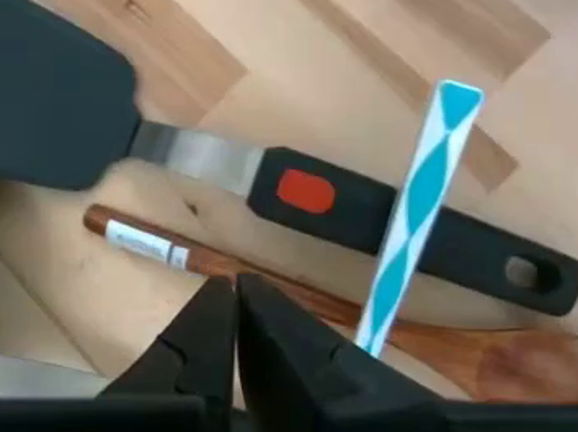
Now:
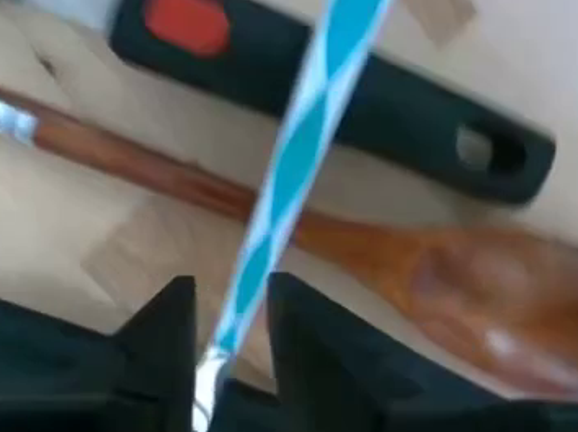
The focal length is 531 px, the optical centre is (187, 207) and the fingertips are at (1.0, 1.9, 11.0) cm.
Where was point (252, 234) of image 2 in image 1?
[358, 337]
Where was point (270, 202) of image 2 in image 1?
[370, 315]
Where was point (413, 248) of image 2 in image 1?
[479, 347]
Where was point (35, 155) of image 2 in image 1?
[184, 275]
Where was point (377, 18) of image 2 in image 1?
[446, 192]
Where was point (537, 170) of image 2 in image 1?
[572, 287]
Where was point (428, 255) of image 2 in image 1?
[491, 352]
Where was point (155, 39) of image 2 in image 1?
[280, 201]
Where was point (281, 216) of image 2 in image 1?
[380, 325]
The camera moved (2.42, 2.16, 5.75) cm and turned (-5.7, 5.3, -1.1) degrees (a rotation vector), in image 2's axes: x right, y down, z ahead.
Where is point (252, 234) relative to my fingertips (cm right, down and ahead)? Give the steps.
In image 1: (358, 337)
Lens distortion: small
Without the rotation = (358, 337) rotated by (5.7, -5.3, 1.1) degrees = (301, 282)
Parallax in x = 301 - 252 = 49 px
Pixels from centre = 301 - 187 = 114 px
Depth = (focal length * move right - pixels from centre * move ahead) / parallax = (531 * 2.42 - 114 * 5.75) / 49 = (1285.02 - 655.5) / 49 = 629.52 / 49 = 12.8 cm
Right of the camera = (x - centre x) * depth / focal length = (252 - 187) * 12.8 / 531 = 1.6 cm
Down from the camera = (y - centre y) * depth / focal length = (234 - 207) * 12.8 / 531 = 0.7 cm
From the fingertips = (right, down, depth) - fingertips = (1.6, 0.7, 12.8) - (1.0, 1.9, 11.0) = (0.6, -1.2, 1.8) cm
Between the fingers? no
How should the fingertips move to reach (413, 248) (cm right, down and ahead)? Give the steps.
In image 1: (479, 347)
Lens distortion: small
Without the rotation = (479, 347) rotated by (5.7, -5.3, 1.1) degrees = (411, 292)
Parallax in y = 292 - 248 = 44 px
Pixels from centre = 292 - 207 = 85 px
Depth = (focal length * move down - pixels from centre * move ahead) / parallax = (531 * 2.16 - 85 * 5.75) / 44 = (1146.96 - 488.75) / 44 = 658.21 / 44 = 15.0 cm
Right of the camera = (x - centre x) * depth / focal length = (413 - 187) * 15.0 / 531 = 6.4 cm
Down from the camera = (y - centre y) * depth / focal length = (248 - 207) * 15.0 / 531 = 1.2 cm
From the fingertips = (right, down, depth) - fingertips = (6.4, 1.2, 15.0) - (1.0, 1.9, 11.0) = (5.4, -0.7, 4.0) cm
Between the fingers? no
